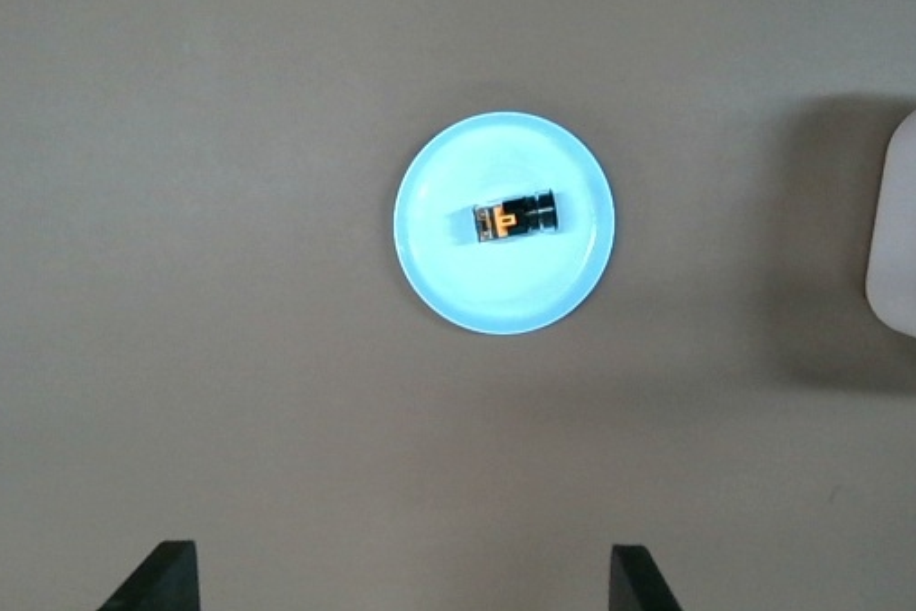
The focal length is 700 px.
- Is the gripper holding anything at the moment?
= No, its two dark fingers are apart with nothing between them.
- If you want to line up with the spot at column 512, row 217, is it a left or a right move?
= right
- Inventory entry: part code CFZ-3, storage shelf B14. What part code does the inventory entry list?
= The part code listed is CFZ-3.
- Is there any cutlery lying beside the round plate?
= No, there is no cutlery beside the plate.
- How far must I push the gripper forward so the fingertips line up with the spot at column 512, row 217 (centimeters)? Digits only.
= 42
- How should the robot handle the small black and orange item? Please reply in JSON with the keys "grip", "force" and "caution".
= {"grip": "pinch it across its narrow sides", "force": "gentle", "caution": "avoid knocking or tipping the plate underneath"}
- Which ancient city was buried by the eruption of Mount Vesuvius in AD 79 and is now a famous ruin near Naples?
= Pompeii
